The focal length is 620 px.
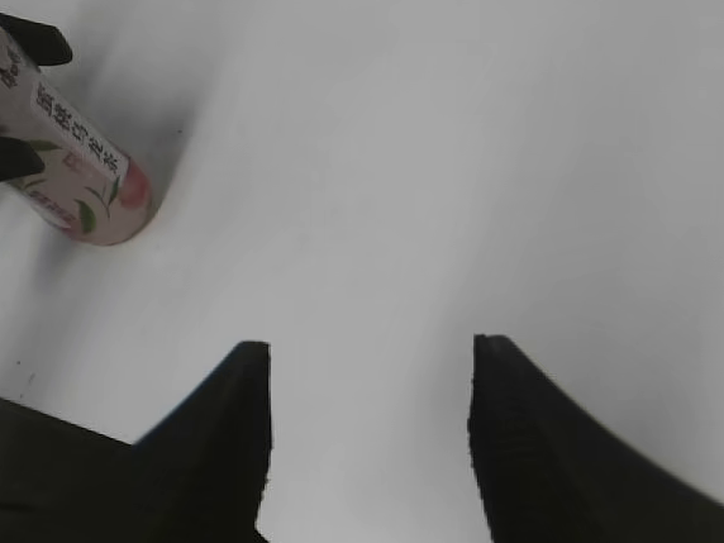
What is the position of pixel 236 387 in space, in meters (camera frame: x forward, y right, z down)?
(0.097, -0.019, 0.018)

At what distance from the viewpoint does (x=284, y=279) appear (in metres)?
0.399

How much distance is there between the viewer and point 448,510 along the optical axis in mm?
344

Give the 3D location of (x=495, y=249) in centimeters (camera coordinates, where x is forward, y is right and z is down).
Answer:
(38.7, 8.4, -1.4)

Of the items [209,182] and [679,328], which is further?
[209,182]

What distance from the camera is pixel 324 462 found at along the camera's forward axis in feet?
1.184

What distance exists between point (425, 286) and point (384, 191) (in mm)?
72

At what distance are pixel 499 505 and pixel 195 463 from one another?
5.1 cm

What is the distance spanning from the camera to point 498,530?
4.09 inches

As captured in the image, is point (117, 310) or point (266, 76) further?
point (266, 76)

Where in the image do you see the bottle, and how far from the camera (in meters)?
(77, 165), 0.343 meters

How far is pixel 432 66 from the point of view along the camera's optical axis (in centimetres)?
43.6

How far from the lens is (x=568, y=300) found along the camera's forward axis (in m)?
0.371

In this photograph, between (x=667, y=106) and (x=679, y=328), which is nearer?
(x=679, y=328)

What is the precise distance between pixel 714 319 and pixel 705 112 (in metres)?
0.139

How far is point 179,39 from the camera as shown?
18.54 inches

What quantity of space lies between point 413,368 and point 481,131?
0.167 metres

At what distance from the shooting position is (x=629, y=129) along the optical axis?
0.401 meters
